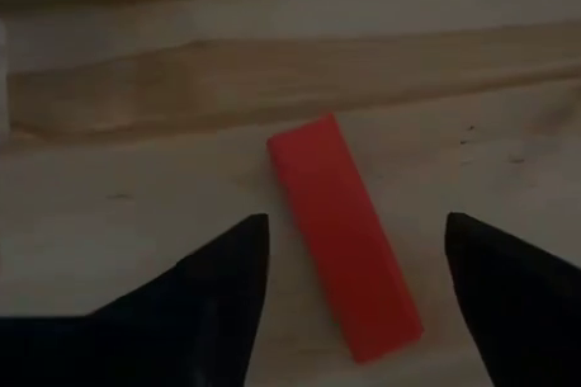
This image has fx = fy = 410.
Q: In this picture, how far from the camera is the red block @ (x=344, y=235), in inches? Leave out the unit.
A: 5.4
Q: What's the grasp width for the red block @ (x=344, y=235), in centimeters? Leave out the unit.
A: 2.5
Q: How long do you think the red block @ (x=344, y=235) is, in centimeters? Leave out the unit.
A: 7.9
